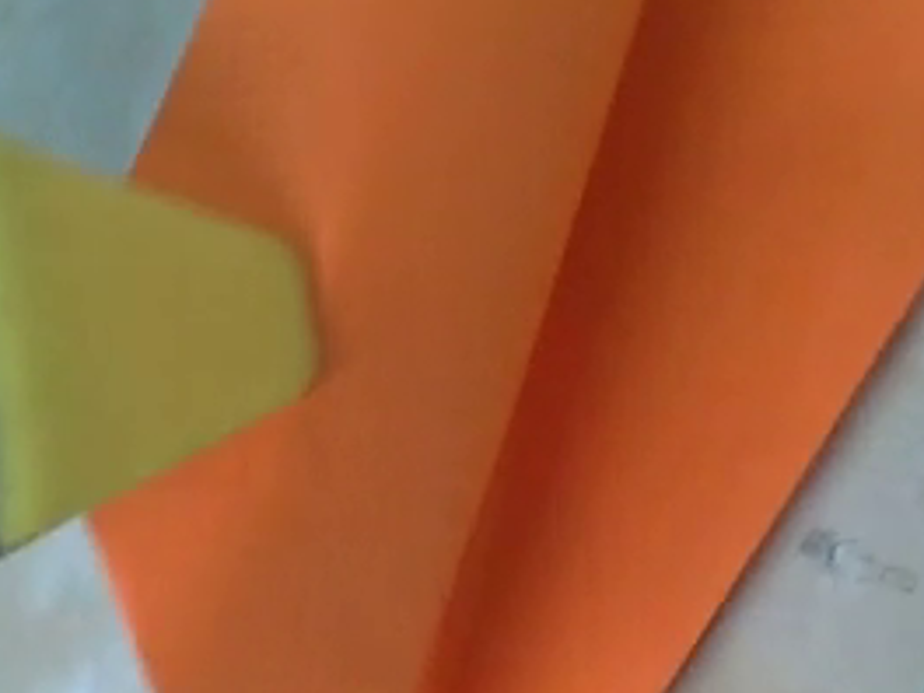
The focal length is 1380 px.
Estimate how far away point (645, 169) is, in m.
0.19
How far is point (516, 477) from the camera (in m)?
0.20
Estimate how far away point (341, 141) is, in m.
0.14
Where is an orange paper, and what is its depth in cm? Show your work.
Position in the image: (764, 68)
Edges: (145, 151), (778, 510)
Size in the image = √((778 − 145)² + (510 − 151)²) = 728 px
Physical size ≈ 9.0 cm
Distance from the camera = focal length × physical size / size in the image = 1380 × 9.0 / 728 = 17.1 cm
